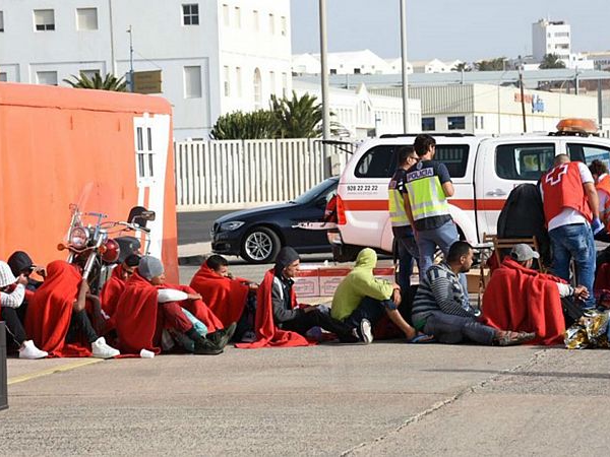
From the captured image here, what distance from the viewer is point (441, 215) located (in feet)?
48.1

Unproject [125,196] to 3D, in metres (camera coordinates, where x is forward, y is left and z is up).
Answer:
(17.97, 2.30, 0.41)

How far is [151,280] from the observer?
13.2 metres

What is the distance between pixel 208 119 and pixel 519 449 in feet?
204

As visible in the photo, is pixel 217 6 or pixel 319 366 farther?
pixel 217 6

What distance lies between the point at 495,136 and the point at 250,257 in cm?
627

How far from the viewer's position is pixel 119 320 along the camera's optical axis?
13.2m

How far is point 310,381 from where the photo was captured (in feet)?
36.5

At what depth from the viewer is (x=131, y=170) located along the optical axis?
1821cm

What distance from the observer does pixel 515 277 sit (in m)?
12.9

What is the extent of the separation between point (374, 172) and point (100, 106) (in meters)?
3.77

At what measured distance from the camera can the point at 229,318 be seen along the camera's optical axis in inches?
547

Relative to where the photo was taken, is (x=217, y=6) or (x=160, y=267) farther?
(x=217, y=6)

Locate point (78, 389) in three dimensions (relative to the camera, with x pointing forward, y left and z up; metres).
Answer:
(11.09, 1.79, -1.27)

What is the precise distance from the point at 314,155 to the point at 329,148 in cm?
545

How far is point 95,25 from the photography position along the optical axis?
71.5 metres

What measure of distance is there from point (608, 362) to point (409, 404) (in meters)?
2.57

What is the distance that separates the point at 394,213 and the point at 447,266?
5.71ft

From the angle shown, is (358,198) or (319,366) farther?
(358,198)

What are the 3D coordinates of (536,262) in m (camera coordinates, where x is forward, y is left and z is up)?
(14.54, -2.39, -0.35)

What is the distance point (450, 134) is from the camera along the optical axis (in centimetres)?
1879

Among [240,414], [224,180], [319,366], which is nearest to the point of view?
[240,414]

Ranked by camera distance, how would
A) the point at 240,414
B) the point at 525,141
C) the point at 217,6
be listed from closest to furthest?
the point at 240,414, the point at 525,141, the point at 217,6
